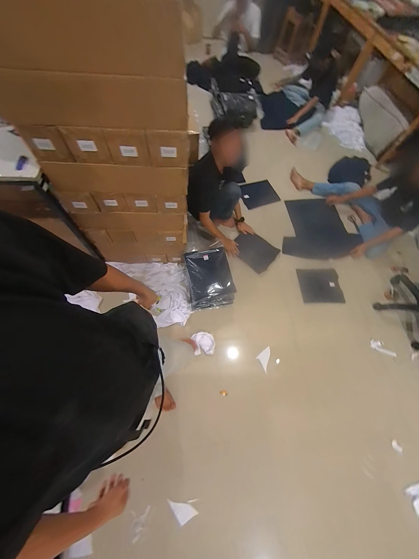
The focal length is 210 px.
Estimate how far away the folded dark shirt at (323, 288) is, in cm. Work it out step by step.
Endpoints: (296, 270), (345, 303)
Physical span ≈ 46.1 cm
Apparent span = √((345 − 296)² + (303 − 270)²) = 59 px
Distance from the camera = focal length × physical span / apparent span = 210 × 46.1 / 59 = 164.1 cm
